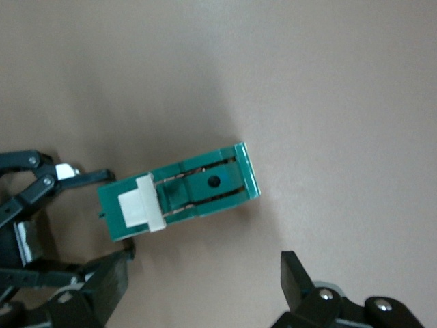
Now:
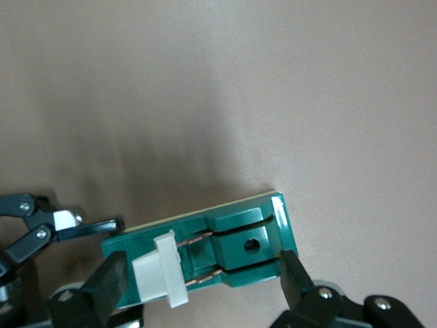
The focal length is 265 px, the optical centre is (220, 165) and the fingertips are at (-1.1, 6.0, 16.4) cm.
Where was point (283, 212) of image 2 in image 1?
[244, 156]
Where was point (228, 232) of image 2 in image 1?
[194, 171]
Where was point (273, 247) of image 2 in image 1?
[232, 181]
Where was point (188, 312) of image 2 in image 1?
[173, 248]
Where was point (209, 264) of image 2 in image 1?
[183, 201]
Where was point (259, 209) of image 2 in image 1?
[219, 150]
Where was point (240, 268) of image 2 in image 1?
[204, 200]
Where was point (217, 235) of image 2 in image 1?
[186, 175]
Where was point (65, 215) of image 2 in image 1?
[66, 168]
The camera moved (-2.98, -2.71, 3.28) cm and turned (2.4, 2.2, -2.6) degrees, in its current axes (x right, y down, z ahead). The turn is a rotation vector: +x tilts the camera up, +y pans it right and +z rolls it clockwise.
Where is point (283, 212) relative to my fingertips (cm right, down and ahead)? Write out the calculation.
In image 1: (244, 156)
Lens distortion: small
Corrected for the turn = (244, 156) rotated by (-2.4, -2.2, 2.6) degrees = (234, 168)
Parallax in x = 234 - 283 = -49 px
Pixels from centre = 234 - 220 = 14 px
Depth = (focal length × move right - pixels from centre × move ahead) / parallax = (265 × (-2.98) - 14 × 3.28) / (-49) = (-789.7 - 45.92) / (-49) = -835.62 / (-49) = 17.1 cm
Right of the camera = (x - centre x) × depth / focal length = (283 - 220) × 17.1 / 265 = 4.1 cm
Down from the camera = (y - centre y) × depth / focal length = (212 - 165) × 17.1 / 265 = 3.0 cm
From the fingertips = (right, down, depth) - fingertips = (4.1, 3.0, 17.1) - (-1.1, 6.0, 16.4) = (5.2, -3.0, 0.7) cm
Between the fingers? no
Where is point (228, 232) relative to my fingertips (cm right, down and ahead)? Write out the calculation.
In image 1: (194, 171)
Lens distortion: small
Corrected for the turn = (194, 171) rotated by (-2.4, -2.2, 2.6) degrees = (183, 181)
Parallax in y = 181 - 232 = -51 px
Pixels from centre = 181 - 165 = 16 px
Depth = (focal length × move down - pixels from centre × move ahead) / parallax = (265 × (-2.71) - 16 × 3.28) / (-51) = (-718.15 - 52.48) / (-51) = -770.63 / (-51) = 15.1 cm
Right of the camera = (x - centre x) × depth / focal length = (228 - 220) × 15.1 / 265 = 0.5 cm
Down from the camera = (y - centre y) × depth / focal length = (232 - 165) × 15.1 / 265 = 3.8 cm
From the fingertips = (right, down, depth) - fingertips = (0.5, 3.8, 15.1) - (-1.1, 6.0, 16.4) = (1.6, -2.2, -1.3) cm
Between the fingers? no
